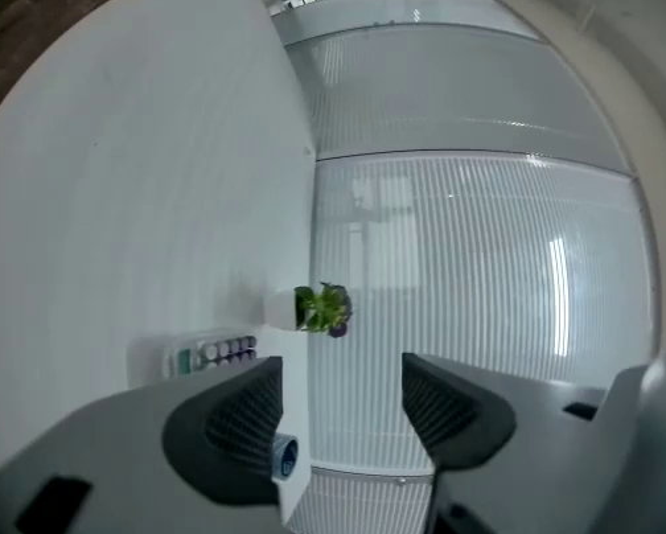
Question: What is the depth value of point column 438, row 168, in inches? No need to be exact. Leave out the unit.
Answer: 21

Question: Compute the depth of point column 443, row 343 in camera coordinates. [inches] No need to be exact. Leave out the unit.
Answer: 19

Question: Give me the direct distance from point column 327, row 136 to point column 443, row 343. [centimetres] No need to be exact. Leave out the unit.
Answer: 77

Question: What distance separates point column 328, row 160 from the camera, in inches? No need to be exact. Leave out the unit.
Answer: 25

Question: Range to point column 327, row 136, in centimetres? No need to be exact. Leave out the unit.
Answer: 64

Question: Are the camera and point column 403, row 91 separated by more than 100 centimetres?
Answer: No

